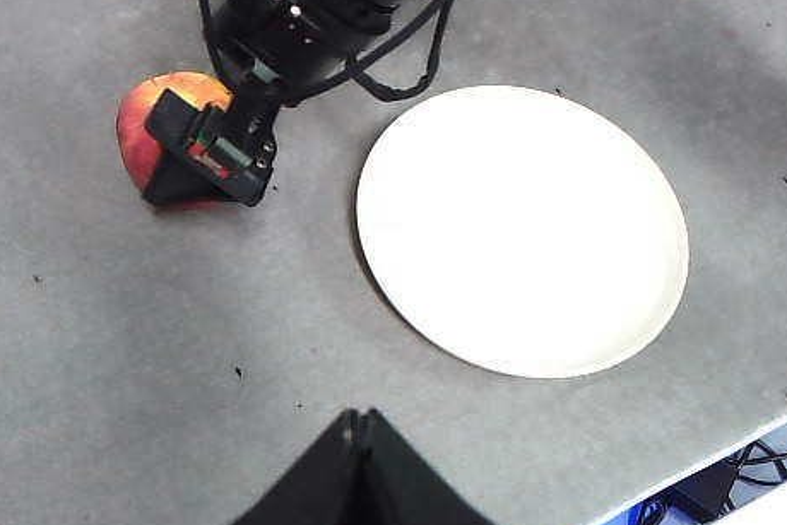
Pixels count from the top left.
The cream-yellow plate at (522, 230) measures 8 in across.
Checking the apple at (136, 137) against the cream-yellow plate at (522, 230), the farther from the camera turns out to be the cream-yellow plate.
